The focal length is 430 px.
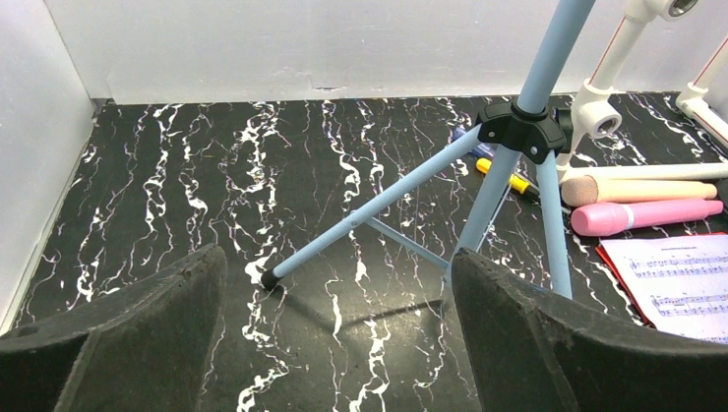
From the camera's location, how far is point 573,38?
26.8 cm

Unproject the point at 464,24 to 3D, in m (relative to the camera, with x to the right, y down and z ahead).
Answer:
(0.169, -0.307, 0.720)

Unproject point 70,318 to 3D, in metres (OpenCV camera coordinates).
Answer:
(-0.059, 0.023, 0.082)

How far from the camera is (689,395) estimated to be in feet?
0.176

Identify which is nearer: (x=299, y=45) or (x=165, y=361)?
(x=165, y=361)

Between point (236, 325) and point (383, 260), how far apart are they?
19.1cm

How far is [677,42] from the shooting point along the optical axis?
80.5 centimetres

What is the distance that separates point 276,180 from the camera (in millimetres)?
609

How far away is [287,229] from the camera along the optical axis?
55.2cm

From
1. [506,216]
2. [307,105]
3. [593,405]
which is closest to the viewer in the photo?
[593,405]

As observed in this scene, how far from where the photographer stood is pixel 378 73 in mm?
760

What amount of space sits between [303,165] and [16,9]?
0.420 metres

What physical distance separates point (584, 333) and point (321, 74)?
2.379 feet

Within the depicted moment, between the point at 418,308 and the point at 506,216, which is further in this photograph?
the point at 506,216

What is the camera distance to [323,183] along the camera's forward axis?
61.3cm

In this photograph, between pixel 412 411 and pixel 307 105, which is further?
pixel 307 105

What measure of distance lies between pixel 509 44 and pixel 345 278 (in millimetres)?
530

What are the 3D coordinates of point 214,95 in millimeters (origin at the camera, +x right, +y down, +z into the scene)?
(-259, -191, 722)

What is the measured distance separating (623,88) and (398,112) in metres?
0.472

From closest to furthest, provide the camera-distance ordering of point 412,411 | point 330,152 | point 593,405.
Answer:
point 593,405 → point 412,411 → point 330,152

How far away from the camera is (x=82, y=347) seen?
6.6 cm

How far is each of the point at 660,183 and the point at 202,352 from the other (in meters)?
0.694

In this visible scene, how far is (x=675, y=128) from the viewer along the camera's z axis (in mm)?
786
